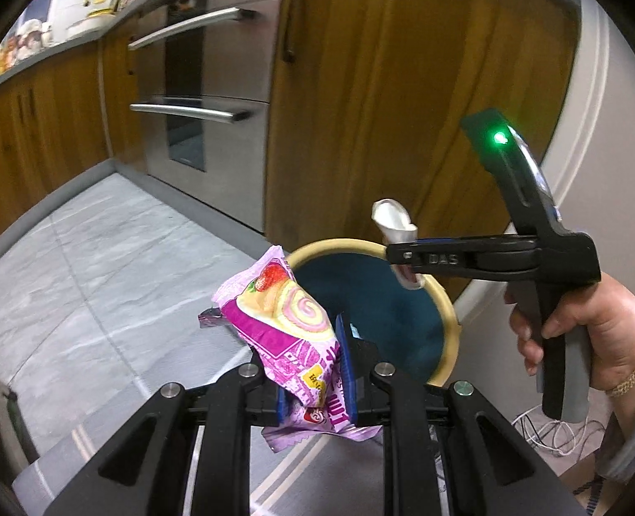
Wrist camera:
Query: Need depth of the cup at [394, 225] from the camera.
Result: 23.3 centimetres
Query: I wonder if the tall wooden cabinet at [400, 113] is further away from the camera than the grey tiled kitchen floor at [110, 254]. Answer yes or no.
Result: no
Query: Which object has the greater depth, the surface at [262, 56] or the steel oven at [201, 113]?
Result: the steel oven at [201, 113]
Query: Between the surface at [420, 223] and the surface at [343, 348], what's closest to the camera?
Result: the surface at [343, 348]
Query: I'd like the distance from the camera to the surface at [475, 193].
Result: 30.6 centimetres
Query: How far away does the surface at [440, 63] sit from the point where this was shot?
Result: 22.8 centimetres
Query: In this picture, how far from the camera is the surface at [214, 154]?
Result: 53.3 centimetres
